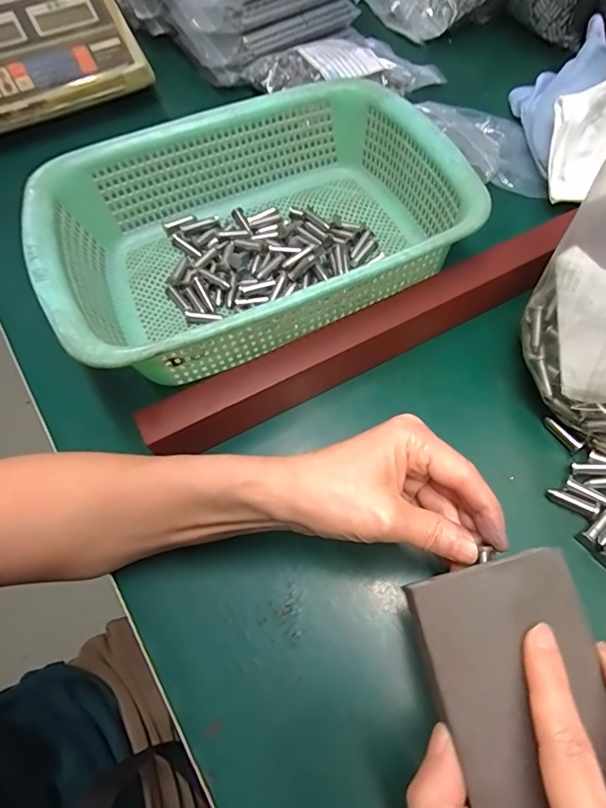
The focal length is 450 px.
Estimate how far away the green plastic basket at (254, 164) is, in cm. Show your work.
Edges: (37, 300), (464, 157)
Actual span ≈ 34.7 cm
Span in the image = √((464 - 37)² + (300 - 157)²) = 450 px
Depth = focal length × actual span / span in the image = 450 × 34.7 / 450 = 34.7 cm
